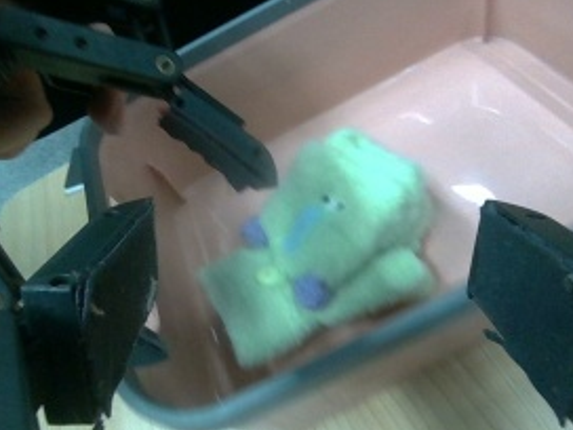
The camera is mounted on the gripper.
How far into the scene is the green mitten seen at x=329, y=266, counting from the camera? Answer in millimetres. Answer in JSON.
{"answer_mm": 199}
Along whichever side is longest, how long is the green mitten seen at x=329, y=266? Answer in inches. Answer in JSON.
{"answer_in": 4.3}
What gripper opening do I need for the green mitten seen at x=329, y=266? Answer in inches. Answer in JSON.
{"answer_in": 2.9}
